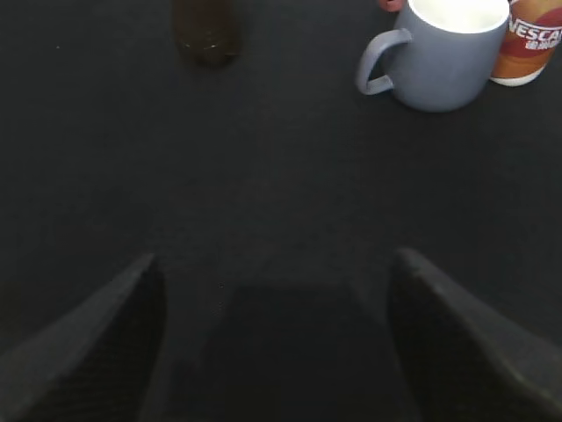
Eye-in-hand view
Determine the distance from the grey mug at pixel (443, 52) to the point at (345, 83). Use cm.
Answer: I get 8.9 cm.
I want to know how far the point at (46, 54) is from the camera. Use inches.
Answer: 16.1 in.
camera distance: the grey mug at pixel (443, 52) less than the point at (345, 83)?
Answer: Yes.
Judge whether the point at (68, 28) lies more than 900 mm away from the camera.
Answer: No.
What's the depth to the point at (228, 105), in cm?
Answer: Roughly 37.0 cm.
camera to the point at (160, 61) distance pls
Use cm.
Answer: The camera is 40.2 cm from the point at (160, 61).
